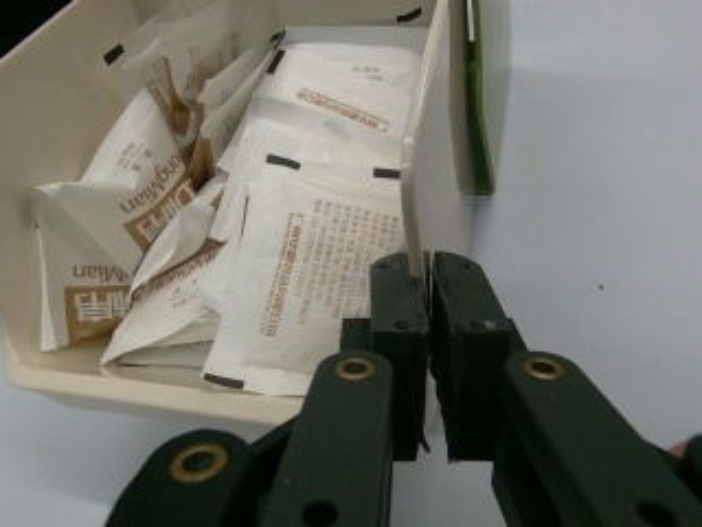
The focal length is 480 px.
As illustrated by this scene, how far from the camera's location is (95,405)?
0.434ft

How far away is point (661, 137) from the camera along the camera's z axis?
0.706ft

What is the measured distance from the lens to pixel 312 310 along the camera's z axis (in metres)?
0.13

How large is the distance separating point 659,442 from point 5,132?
217 millimetres

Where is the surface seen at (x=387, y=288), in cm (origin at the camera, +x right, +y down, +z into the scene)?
(0.7, 0.5, 8.9)

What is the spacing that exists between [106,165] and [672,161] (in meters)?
0.23

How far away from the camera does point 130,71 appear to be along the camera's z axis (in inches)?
7.14

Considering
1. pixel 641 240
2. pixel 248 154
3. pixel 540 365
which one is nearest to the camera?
pixel 540 365

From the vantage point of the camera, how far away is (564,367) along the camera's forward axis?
6.8 centimetres

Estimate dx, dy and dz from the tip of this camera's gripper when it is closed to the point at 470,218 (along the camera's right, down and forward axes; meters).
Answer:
(0.034, -0.025, 0.086)

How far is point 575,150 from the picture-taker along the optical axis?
224 millimetres

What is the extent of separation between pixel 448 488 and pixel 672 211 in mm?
143

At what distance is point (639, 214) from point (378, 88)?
12.1 centimetres

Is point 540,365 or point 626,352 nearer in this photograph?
point 540,365

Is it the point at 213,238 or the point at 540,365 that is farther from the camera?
the point at 213,238

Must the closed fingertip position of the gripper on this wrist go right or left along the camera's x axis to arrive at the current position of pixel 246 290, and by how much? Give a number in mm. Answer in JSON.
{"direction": "left", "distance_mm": 45}

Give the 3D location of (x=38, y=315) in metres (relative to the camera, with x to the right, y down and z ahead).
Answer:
(-0.096, 0.016, 0.153)

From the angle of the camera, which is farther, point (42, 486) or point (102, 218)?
point (42, 486)

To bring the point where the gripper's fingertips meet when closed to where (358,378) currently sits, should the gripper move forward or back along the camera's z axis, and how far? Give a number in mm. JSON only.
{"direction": "back", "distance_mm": 44}

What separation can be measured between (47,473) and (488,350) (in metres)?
0.19

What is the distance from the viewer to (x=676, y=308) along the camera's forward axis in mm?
161

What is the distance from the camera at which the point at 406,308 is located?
0.08 m

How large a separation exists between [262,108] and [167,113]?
54mm

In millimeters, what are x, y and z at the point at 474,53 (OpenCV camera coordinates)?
(40, -67, 149)

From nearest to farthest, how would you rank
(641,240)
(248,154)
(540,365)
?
(540,365) → (248,154) → (641,240)

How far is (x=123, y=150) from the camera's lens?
0.570 ft

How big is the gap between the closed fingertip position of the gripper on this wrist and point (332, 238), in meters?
0.03
